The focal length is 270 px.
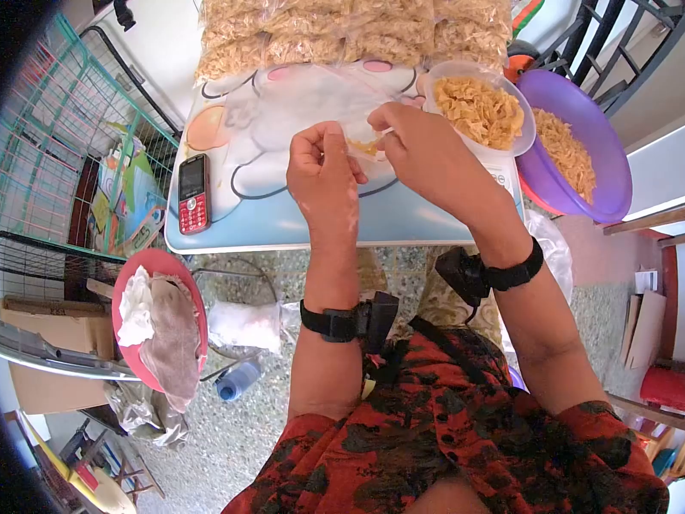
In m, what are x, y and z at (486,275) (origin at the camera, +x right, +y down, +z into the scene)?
(0.134, 0.017, 0.221)

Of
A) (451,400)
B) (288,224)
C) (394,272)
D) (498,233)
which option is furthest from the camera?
(394,272)

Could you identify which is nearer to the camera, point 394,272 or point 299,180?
point 299,180

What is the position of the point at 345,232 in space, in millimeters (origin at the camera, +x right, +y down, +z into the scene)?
(2, -23, 247)

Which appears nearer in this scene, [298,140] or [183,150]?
[298,140]

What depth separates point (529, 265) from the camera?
0.191 meters

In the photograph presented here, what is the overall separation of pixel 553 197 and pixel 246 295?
3.038ft

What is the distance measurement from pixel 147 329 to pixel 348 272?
434mm

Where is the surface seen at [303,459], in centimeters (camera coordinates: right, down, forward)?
(-4.1, 18.0, 18.4)

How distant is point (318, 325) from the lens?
10.61 inches

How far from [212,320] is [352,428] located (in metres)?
0.736

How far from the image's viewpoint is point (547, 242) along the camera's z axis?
1.666ft

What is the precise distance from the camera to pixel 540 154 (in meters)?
0.321

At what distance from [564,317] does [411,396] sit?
194 millimetres

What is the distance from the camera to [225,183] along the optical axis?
36.7 cm

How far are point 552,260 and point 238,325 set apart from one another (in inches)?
36.47

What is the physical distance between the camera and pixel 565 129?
427 mm

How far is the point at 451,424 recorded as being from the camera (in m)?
0.202

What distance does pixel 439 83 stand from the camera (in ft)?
0.939

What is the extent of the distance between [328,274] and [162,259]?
0.441 metres

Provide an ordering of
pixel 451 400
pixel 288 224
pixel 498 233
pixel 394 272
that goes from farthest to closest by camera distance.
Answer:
pixel 394 272 > pixel 288 224 > pixel 451 400 > pixel 498 233

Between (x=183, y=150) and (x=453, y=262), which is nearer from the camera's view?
(x=453, y=262)

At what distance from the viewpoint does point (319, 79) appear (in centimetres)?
37.4
